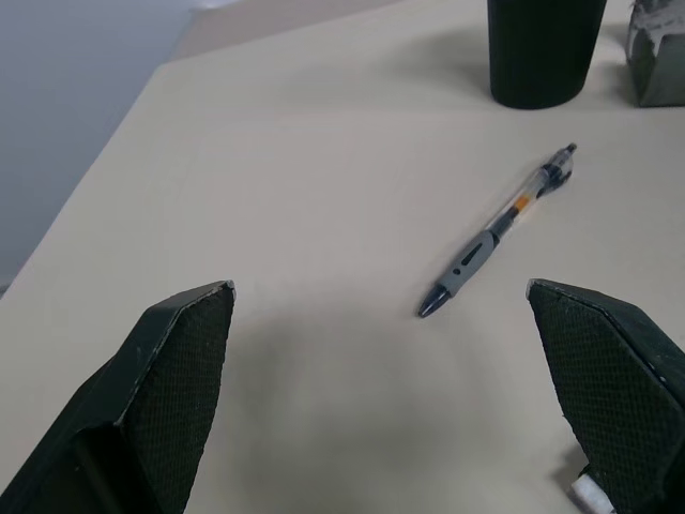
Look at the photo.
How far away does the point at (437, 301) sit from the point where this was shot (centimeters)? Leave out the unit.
18.3

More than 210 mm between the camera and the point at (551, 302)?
no

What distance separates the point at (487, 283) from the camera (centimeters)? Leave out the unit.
19.0

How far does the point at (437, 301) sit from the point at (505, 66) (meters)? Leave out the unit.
0.176

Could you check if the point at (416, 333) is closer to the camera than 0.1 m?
no

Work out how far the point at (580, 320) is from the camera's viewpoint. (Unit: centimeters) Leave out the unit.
8.1

